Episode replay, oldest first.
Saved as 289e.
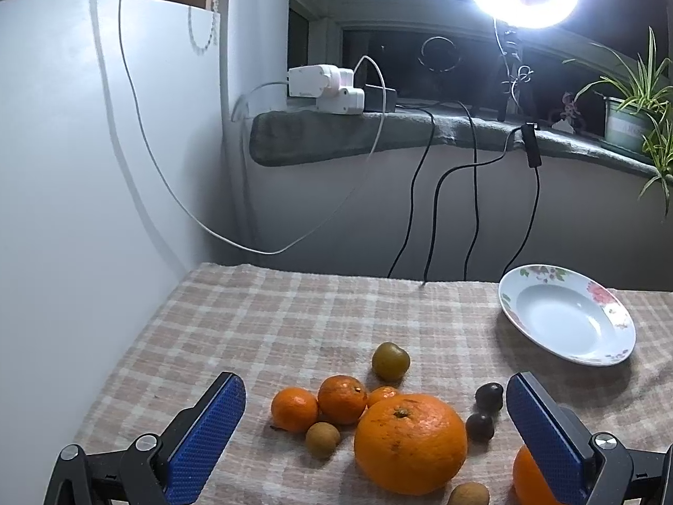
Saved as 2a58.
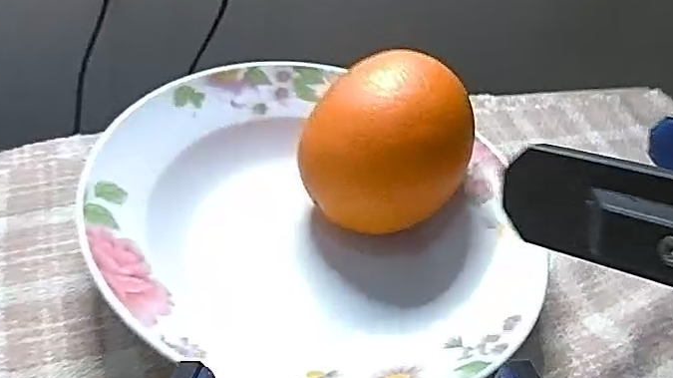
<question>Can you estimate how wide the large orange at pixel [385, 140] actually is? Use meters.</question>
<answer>The real width of the large orange at pixel [385, 140] is roughly 0.076 m.</answer>
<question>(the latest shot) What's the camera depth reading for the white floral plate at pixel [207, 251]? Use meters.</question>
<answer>The range from the camera to the white floral plate at pixel [207, 251] is 0.229 m.</answer>
